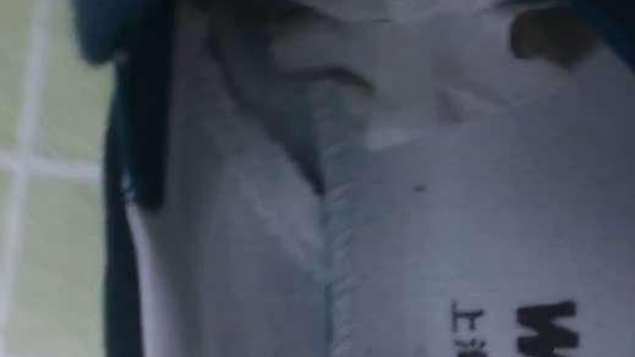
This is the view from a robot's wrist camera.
### Camera-to-spot at (0, 193) range? Answer in a sentence.
That's 0.224 m.

### How far into the scene is the spot at (50, 10), counting from the camera? Tell me briefly.
Roughly 0.224 m.

### What's the distance from my viewpoint to the spot at (61, 86)? Tell me briefly.
Around 0.225 m.

### What's the depth of the spot at (42, 91) in this frame? Tell me briefly.
Roughly 0.224 m from the viewpoint.

### Estimate, in the real 3D scene, the distance from the spot at (50, 10) to the spot at (42, 91). Tell me briefly.
Estimated: 0.017 m.

